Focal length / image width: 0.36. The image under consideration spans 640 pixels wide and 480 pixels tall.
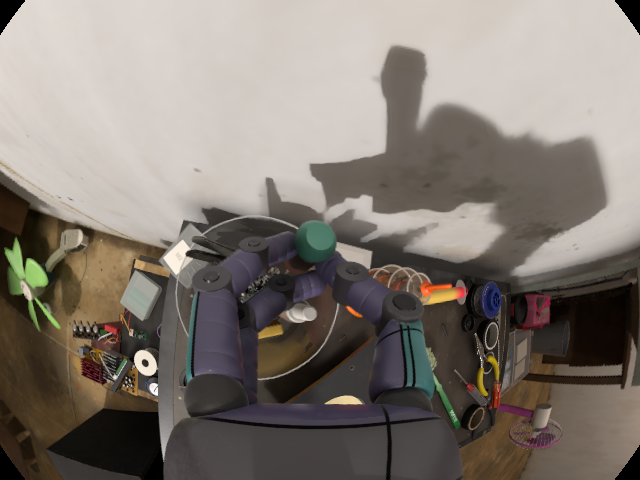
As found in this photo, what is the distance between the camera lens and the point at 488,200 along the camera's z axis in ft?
0.452

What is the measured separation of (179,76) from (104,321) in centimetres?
77.5

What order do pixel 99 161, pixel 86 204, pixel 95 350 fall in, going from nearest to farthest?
1. pixel 99 161
2. pixel 86 204
3. pixel 95 350

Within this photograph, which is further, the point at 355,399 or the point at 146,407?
the point at 146,407

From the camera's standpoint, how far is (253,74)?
7.5cm

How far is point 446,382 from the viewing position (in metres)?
0.242

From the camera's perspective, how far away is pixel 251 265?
0.069m

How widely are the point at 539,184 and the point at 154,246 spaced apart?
0.791 meters

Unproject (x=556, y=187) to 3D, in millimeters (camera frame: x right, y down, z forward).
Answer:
(167, -37, 96)

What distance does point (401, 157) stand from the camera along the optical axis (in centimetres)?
11.7

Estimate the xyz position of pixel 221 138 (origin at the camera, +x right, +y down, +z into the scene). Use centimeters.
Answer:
(-5.8, -6.0, 11.7)

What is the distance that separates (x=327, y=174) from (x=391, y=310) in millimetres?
106

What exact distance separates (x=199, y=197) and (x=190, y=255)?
0.129 m

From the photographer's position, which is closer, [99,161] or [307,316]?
[307,316]

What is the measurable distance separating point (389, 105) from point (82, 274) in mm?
897

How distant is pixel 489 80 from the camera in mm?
56

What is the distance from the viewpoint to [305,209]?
0.204 m

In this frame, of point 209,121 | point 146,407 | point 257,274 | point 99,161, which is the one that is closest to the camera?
point 257,274

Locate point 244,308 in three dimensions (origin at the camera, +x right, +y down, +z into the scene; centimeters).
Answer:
(-2.4, 2.2, 6.9)

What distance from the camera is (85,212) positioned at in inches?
12.22

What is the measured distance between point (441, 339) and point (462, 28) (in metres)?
0.316

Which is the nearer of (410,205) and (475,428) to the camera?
(410,205)

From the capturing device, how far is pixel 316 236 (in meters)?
0.079
